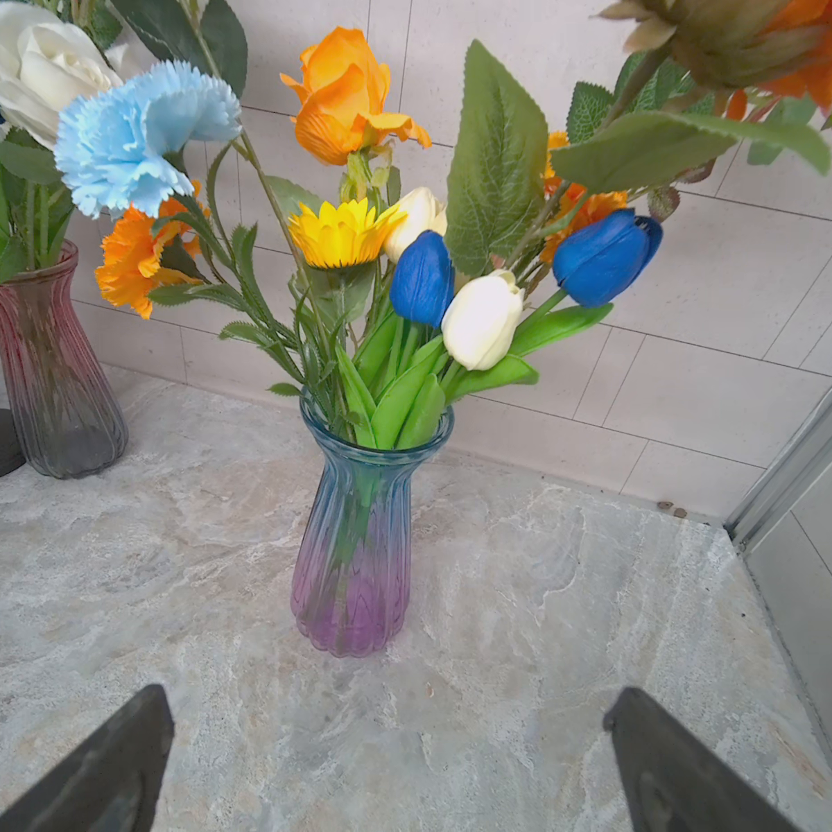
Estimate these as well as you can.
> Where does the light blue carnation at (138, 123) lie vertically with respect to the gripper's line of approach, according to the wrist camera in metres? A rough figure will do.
up: 0.11 m
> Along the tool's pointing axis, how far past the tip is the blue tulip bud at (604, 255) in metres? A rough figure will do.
0.15 m
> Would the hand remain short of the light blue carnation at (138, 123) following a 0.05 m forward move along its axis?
yes
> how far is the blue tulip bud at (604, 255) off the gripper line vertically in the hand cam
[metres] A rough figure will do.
up: 0.06 m
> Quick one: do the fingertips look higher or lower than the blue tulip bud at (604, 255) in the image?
lower
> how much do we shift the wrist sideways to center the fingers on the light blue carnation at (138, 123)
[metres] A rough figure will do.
left: 0.09 m
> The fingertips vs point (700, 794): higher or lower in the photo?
higher
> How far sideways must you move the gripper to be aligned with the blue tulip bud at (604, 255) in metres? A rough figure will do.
right: 0.09 m
